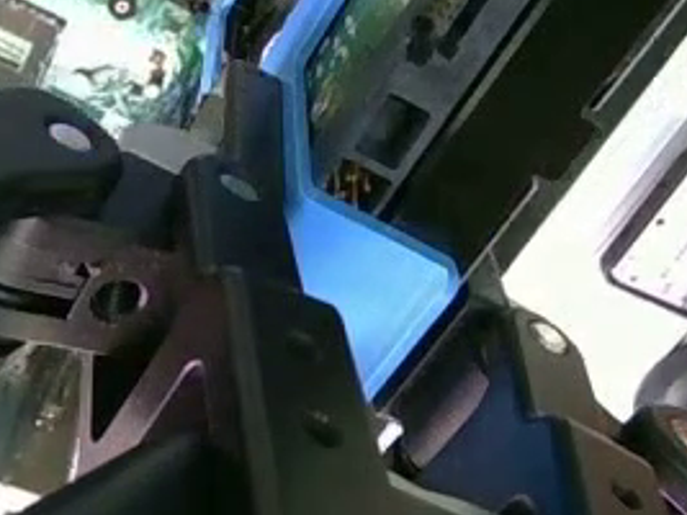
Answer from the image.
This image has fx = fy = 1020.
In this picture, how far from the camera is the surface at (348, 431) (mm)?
84
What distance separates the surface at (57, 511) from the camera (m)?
0.072
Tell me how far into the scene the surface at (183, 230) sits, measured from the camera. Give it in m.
0.109
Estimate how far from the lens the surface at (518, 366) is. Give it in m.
0.120
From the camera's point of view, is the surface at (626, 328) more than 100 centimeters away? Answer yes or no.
no
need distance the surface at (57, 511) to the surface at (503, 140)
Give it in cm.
8.3
